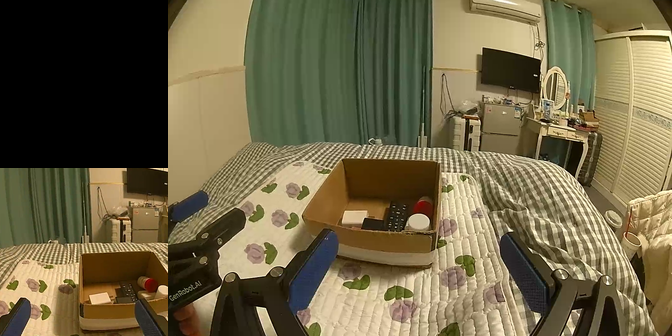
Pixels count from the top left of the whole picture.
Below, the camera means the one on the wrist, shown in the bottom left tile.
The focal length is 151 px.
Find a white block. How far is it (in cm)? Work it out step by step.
Position in the image: (100, 298)
Edge pixels: (89, 299), (109, 297)
Size in pixels = sqrt((109 - 89)^2 + (299 - 297)^2) = 20 px
True size: about 5.5 cm
Distance from the camera = focal length * true size / size in pixels = 151 * 5.5 / 20 = 41.5 cm
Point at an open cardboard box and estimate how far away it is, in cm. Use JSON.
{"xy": [107, 312], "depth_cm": 27.9}
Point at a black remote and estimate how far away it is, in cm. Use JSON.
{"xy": [128, 289], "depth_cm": 42.4}
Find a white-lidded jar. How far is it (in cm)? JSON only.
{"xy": [163, 291], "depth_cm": 29.5}
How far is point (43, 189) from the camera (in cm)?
215.8
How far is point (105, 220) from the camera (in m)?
2.20
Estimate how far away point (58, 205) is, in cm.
223.7
